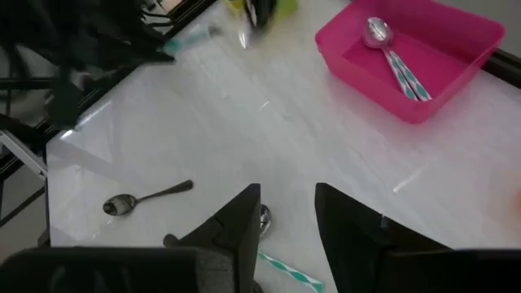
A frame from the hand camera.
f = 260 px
Q: How far forward until the jaws are level with the pink bin at (457, 37), in centimeters? Return JSON.
A: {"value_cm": 25.6}
Q: The spoon at (391, 53) left of the gripper? Return JSON.
A: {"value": false}
Q: Is the pink bin at (457, 37) to your left, gripper-wise? Return JSON.
A: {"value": false}
Q: Estimate how much forward motion is left before the fingertips draw level with the spoon at (391, 53). I need it in centimeters. Return JSON.
A: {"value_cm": 30.8}
